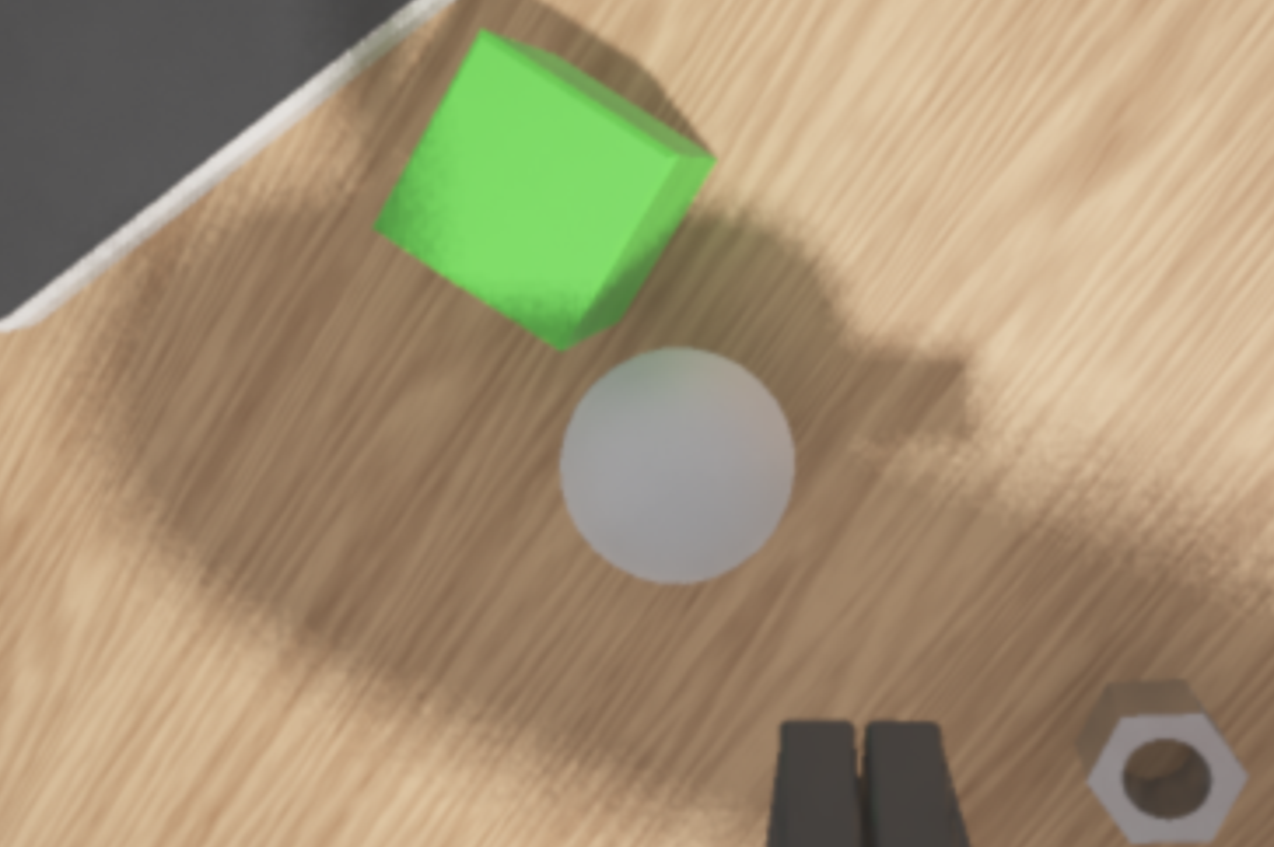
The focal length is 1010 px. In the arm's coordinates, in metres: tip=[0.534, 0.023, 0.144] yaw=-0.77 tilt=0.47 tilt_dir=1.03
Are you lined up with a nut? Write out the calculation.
Nut: at (1174, 792)
Spot straight below the gripper: (873, 520)
Offset right in the image ≈ 0.061 m
Offset up in the image ≈ -0.051 m
Image right, in the arm's axes = (cos(yaw), sin(yaw)) = (cos(-0.77), sin(-0.77)) = (0.718, -0.696)
Image up, in the arm's axes = (-sin(yaw), cos(yaw)) = (0.696, 0.718)
Move = offset right * image right + offset up * image up = 0.061 * (0.718, -0.696) + (-0.051) * (0.696, 0.718) = (0.008, -0.079) m
Target = tip + move = (0.534, 0.023) + (0.008, -0.079) = (0.542, -0.056) m
Distance to move = sqrt(0.008^2 + (-0.079)^2) = 0.079 m
Lined up (within 0.02 m)? 0.079 >= 0.02, so no
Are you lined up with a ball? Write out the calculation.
Ball: at (677, 467)
Spot straight below the gripper: (873, 520)
Offset right in the image ≈ -0.031 m
Offset up in the image ≈ 0.022 m
Image right, in the arm's axes = (cos(yaw), sin(yaw)) = (cos(-0.77), sin(-0.77)) = (0.718, -0.696)
Image up, in the arm's axes = (-sin(yaw), cos(yaw)) = (0.696, 0.718)
Move = offset right * image right + offset up * image up = -0.031 * (0.718, -0.696) + 0.022 * (0.696, 0.718) = (-0.007, 0.037) m
Target = tip + move = (0.534, 0.023) + (-0.007, 0.037) = (0.527, 0.060) m
Distance to move = sqrt((-0.007)^2 + 0.037^2) = 0.038 m
Lined up (within 0.02 m)? 0.038 >= 0.02, so no
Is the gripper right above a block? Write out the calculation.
Block: at (544, 190)
Spot straight below the gripper: (873, 520)
Offset right in the image ≈ -0.055 m
Offset up in the image ≈ 0.067 m
Image right, in the arm's axes = (cos(yaw), sin(yaw)) = (cos(-0.77), sin(-0.77)) = (0.718, -0.696)
Image up, in the arm's axes = (-sin(yaw), cos(yaw)) = (0.696, 0.718)
Move = offset right * image right + offset up * image up = -0.055 * (0.718, -0.696) + 0.067 * (0.696, 0.718) = (0.007, 0.086) m
Target = tip + move = (0.534, 0.023) + (0.007, 0.086) = (0.541, 0.109) m
Distance to move = sqrt(0.007^2 + 0.086^2) = 0.086 m
Lined up (within 0.02 m)? 0.086 >= 0.02, so no
